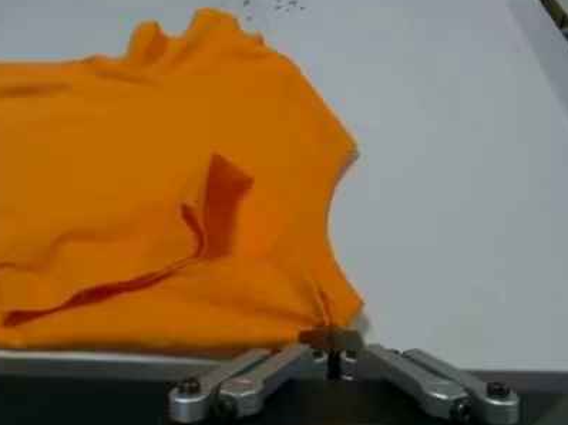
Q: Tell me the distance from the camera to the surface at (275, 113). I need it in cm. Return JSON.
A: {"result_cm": 39.1}
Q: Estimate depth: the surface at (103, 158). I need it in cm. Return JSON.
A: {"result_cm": 37.1}
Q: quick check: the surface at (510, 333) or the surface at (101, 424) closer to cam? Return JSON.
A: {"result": "surface at (510, 333)"}
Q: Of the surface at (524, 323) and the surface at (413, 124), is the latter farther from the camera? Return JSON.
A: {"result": true}
